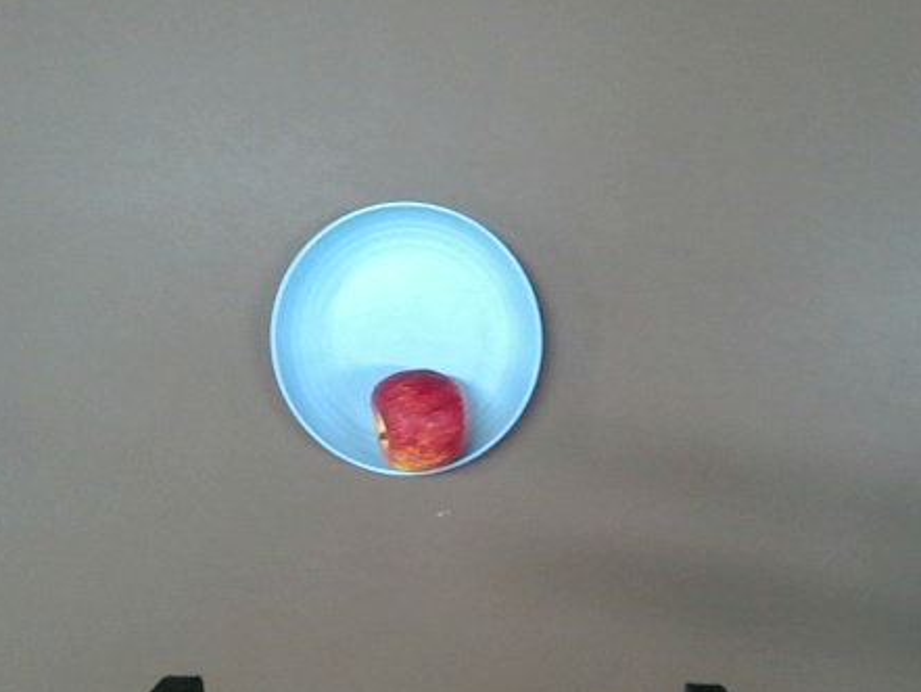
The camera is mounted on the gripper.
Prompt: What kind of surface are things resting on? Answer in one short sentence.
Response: They are on a plain, smooth, grey-brown surface.

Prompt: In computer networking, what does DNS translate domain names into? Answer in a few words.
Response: IP addresses

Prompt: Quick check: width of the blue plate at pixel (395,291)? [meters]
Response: Roughly 0.203 meters.

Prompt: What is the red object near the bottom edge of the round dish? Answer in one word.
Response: Apple

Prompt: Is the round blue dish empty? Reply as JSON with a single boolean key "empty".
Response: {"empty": false}

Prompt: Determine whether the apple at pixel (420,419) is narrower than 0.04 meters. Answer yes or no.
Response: no

